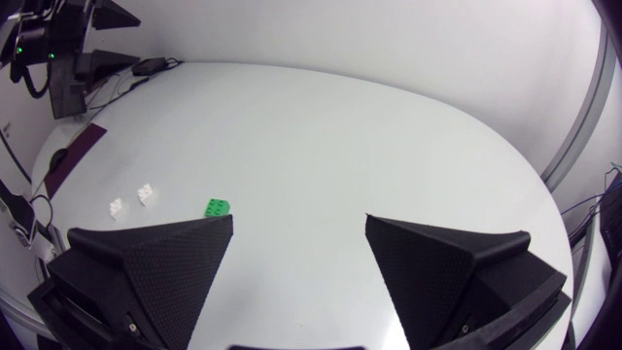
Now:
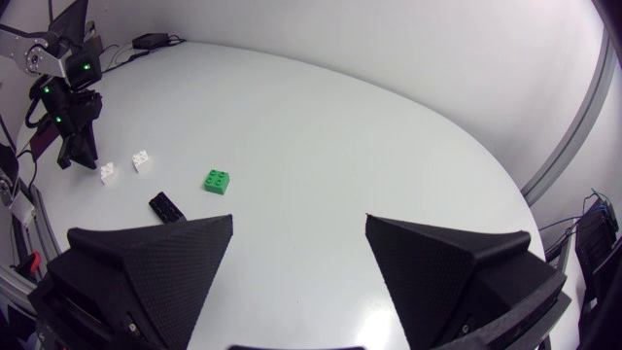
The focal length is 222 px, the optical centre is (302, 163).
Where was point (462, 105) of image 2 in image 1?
[470, 92]
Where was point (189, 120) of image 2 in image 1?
[189, 147]
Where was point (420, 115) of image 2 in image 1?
[427, 109]
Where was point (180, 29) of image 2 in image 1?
[176, 51]
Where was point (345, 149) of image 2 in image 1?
[347, 160]
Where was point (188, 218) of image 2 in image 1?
hidden
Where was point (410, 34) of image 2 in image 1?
[405, 24]
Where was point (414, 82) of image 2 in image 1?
[417, 74]
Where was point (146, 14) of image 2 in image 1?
[141, 40]
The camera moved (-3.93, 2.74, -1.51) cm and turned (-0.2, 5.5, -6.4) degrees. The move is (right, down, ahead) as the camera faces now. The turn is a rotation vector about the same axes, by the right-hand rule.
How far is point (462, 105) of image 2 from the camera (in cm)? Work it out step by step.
Same point in image 1: (470, 92)
Lens distortion: too large to triangulate
Depth by eye ≈ 58.4 cm
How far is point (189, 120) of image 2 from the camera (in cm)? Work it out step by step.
Same point in image 1: (189, 147)
Lens distortion: too large to triangulate
Depth by eye ≈ 44.5 cm
